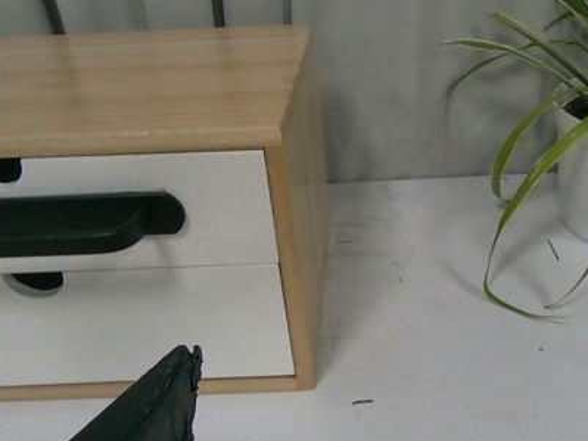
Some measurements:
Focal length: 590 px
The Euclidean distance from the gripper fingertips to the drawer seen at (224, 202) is 267 mm.
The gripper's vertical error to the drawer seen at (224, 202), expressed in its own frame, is 98 mm down.
